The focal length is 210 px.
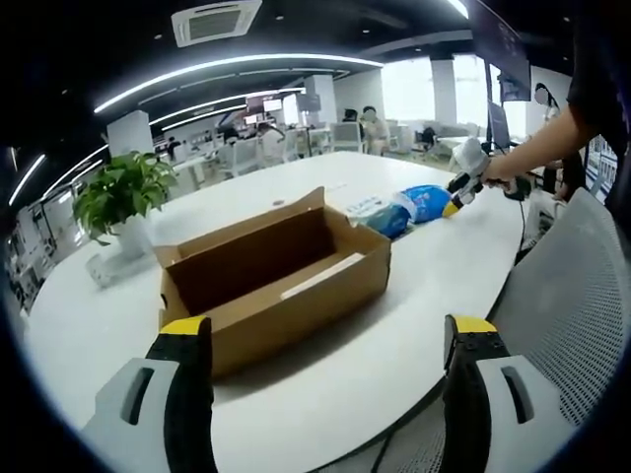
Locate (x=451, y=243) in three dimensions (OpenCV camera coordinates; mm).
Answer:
(256, 29, 366)

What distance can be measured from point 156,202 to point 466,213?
0.839 m

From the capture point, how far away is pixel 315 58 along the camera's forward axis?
4079 millimetres

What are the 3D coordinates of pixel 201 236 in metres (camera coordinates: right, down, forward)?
(-0.266, 0.017, 0.400)

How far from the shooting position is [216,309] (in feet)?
0.926

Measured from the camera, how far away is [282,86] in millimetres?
5713

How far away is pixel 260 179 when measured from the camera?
92.7 centimetres

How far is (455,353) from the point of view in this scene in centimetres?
6.4

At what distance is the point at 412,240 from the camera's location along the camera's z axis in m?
0.393

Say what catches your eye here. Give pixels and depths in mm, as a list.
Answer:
- open shoe box (272, 275): 341 mm
- ceiling strips (197, 79): 3354 mm
- table (423, 296): 272 mm

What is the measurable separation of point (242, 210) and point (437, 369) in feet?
2.087

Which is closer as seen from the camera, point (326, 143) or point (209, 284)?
point (209, 284)

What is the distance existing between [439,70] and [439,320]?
5.809 metres

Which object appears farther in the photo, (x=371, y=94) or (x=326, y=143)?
(x=371, y=94)

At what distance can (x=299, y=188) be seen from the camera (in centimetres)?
73.6

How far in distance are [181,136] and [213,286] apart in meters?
6.928

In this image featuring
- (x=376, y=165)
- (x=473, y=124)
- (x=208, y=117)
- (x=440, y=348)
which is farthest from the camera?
(x=208, y=117)

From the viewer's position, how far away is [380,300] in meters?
0.280
